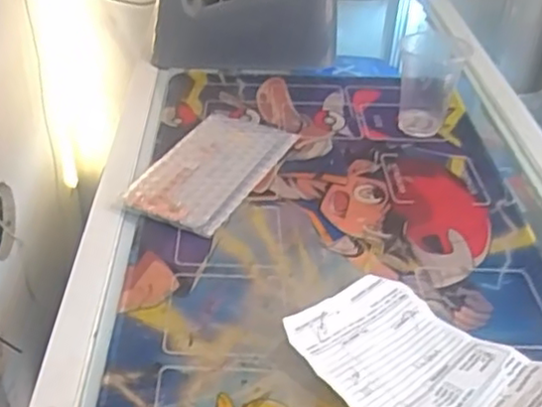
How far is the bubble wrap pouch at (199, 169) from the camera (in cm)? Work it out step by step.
Opposite edges: (124, 205), (297, 135)
True span ≈ 15.9 cm
Span in pixels = sqrt((297 - 124)^2 + (205 - 135)^2) = 187 px
Focal length ≈ 680 px
Depth = focal length * true span / span in pixels = 680 * 15.9 / 187 = 57.8 cm
